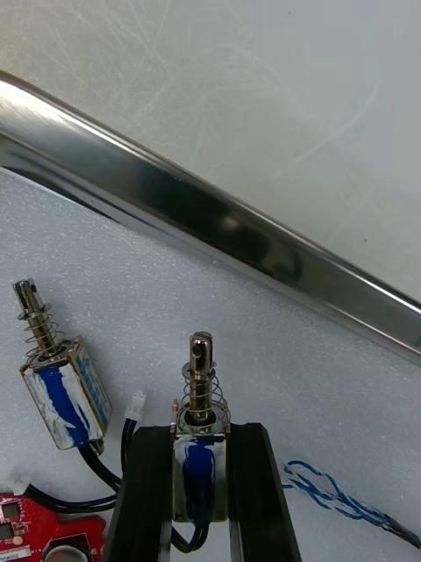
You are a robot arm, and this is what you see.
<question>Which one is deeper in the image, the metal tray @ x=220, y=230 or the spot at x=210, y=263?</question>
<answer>That's the spot at x=210, y=263.</answer>
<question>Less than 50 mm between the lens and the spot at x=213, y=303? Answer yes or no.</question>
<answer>no</answer>
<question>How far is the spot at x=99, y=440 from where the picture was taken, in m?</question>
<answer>0.111 m.</answer>
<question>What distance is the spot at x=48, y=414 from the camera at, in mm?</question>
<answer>102 mm.</answer>
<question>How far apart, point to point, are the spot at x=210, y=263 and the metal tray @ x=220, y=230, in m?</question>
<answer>Best guess: 0.031 m.</answer>
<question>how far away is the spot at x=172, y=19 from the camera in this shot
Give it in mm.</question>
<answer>92 mm from the camera.</answer>
